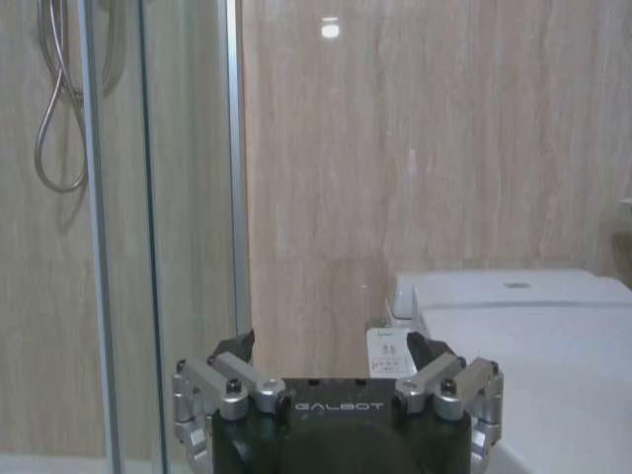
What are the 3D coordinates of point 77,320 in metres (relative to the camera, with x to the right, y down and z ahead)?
(-0.662, 0.156, 0.873)

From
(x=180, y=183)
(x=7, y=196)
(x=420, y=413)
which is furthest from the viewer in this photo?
(x=7, y=196)

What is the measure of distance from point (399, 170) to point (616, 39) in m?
0.53

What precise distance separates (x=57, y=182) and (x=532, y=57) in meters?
1.22

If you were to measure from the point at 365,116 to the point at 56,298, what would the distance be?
0.91 m

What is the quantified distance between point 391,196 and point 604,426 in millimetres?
524

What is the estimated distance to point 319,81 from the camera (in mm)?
797

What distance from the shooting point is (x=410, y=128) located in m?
0.78

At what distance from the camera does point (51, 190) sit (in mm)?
860

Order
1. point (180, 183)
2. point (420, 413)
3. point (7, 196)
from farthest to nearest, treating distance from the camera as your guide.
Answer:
point (7, 196) → point (180, 183) → point (420, 413)

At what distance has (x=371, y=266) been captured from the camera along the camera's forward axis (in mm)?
813

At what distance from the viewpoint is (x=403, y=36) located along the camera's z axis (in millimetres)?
769

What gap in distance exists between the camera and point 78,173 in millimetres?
851

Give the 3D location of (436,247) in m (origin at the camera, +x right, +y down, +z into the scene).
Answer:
(0.290, 0.006, 0.796)

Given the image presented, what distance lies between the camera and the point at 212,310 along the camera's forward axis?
77.8 cm

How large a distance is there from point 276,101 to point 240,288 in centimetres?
36.8

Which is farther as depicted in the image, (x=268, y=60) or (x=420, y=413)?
(x=268, y=60)

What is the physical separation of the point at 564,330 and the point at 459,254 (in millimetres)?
334

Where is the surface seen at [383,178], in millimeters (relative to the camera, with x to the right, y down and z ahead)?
(158, -122, 795)

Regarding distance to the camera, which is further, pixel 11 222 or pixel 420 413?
pixel 11 222

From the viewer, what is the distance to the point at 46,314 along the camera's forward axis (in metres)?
0.88

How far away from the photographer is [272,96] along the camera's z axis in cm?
81.3
